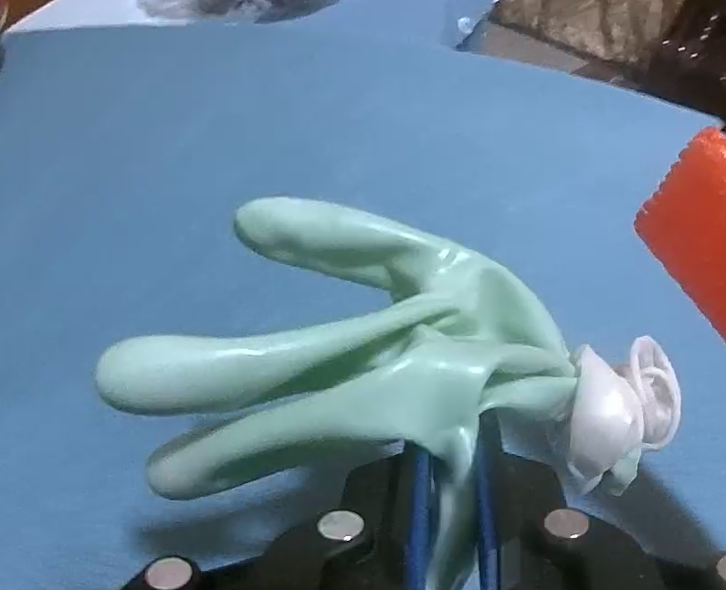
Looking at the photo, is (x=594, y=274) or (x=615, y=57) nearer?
(x=594, y=274)

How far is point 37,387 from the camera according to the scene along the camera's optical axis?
0.24 metres

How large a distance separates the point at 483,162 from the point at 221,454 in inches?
12.78

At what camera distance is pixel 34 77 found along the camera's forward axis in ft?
1.48

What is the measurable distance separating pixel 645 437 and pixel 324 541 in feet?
0.31

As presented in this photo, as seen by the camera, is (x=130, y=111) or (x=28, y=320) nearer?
(x=28, y=320)

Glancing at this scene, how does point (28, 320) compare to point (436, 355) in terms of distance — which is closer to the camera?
point (436, 355)

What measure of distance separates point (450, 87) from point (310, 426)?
410 mm

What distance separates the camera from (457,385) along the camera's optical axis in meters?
0.10

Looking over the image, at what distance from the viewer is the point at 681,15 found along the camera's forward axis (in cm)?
105.6

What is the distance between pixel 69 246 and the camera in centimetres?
30.2

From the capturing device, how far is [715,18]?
1.00 meters

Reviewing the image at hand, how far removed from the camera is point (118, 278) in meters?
0.29

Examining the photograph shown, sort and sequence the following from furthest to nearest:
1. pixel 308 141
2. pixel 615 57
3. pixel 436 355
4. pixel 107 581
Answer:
pixel 615 57
pixel 308 141
pixel 107 581
pixel 436 355

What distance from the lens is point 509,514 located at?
8.0cm

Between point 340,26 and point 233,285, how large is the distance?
0.40m

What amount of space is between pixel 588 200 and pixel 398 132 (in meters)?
0.15

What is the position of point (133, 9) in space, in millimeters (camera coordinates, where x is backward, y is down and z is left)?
(-597, -348, 301)

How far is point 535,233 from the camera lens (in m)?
0.33

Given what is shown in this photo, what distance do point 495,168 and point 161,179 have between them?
229 mm

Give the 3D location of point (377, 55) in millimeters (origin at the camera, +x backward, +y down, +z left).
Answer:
(-477, -217, -8)

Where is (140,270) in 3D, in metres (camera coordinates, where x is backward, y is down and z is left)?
(-0.292, -0.012, 0.124)

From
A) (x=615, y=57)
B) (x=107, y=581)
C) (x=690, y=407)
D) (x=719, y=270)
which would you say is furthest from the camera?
(x=615, y=57)
